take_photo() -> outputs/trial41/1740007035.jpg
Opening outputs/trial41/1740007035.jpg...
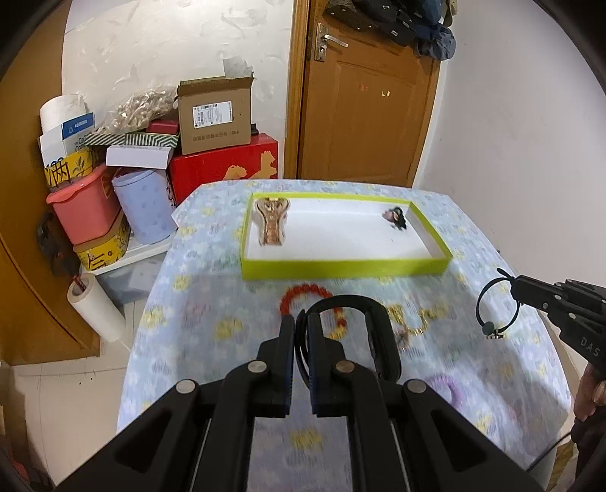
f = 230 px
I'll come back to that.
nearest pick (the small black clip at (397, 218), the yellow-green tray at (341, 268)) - The yellow-green tray
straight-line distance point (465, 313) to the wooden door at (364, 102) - 105 cm
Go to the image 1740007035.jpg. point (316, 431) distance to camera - 15 cm
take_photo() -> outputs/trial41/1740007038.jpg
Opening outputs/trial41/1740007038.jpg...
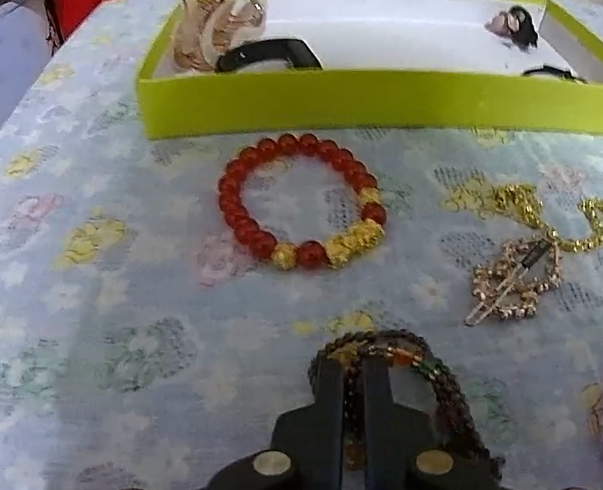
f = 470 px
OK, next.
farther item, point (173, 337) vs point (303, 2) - Point (303, 2)
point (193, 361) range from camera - 14 cm
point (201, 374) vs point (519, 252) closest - Point (201, 374)
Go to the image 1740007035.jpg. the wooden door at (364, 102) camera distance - 89 cm
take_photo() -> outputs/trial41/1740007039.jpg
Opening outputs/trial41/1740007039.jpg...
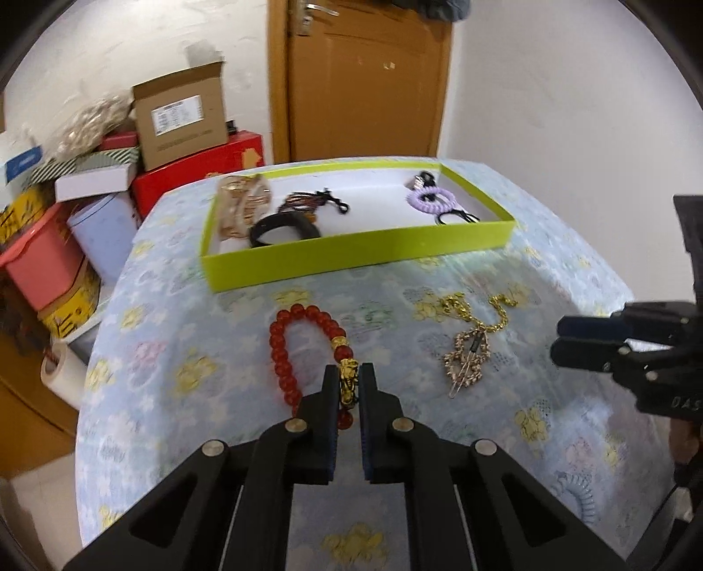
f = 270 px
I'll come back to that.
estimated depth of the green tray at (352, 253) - 20 cm
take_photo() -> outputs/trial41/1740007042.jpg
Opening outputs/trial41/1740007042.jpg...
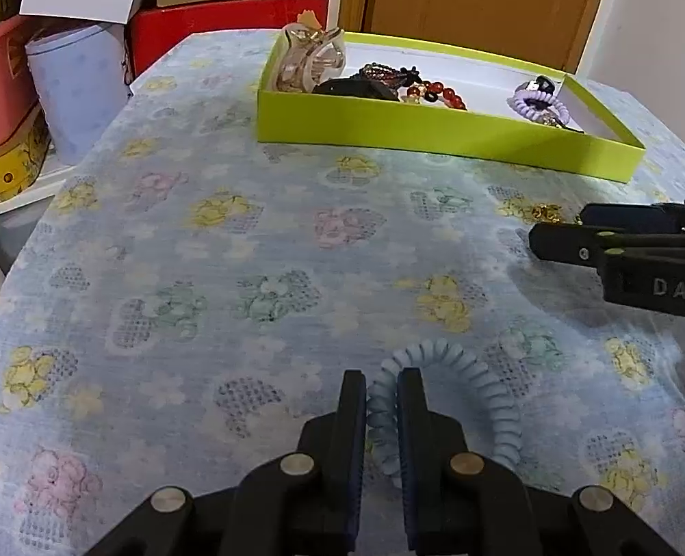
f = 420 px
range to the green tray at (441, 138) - 24 cm
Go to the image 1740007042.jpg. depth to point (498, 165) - 26 cm
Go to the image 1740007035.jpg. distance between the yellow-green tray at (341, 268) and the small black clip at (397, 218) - 17 cm
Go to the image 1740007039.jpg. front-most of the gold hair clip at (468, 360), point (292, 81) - The gold hair clip at (468, 360)
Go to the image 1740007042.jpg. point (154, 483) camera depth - 11 cm
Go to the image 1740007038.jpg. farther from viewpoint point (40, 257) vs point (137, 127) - Point (137, 127)
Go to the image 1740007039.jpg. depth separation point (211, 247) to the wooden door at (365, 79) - 60 cm
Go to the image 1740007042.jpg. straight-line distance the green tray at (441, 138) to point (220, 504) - 23 cm
